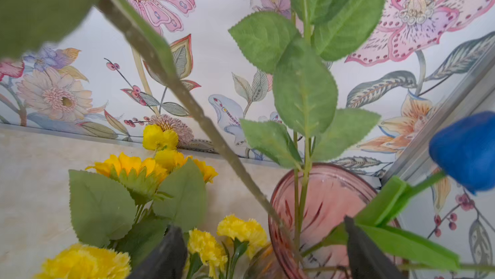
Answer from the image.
<question>Suppose someone rolled the blue rose at (476, 149) directly at the yellow pompom flower at (92, 269). Would it head toward the right or left of the photo?</question>
<answer>Left</answer>
<question>If the robot's leftward approach in the camera view was meant to end in line with the blue rose at (476, 149), which error did it make, overshot or stopped short?</question>
<answer>Overshot</answer>
<question>Trimming the picture strip by strip from its bottom, does the yellow pompom flower at (92, 269) survive longer than the blue rose at (476, 149)?</question>
<answer>No</answer>
<question>Hand placement for shoving the yellow pompom flower at (92, 269) away from the gripper: right or left side of it, from the camera's view?</question>
<answer>Right</answer>
<question>Turn the image a quarter turn anticlockwise: which of the yellow pompom flower at (92, 269) or the blue rose at (476, 149) is then nearer the left-hand edge?</question>
<answer>The blue rose</answer>
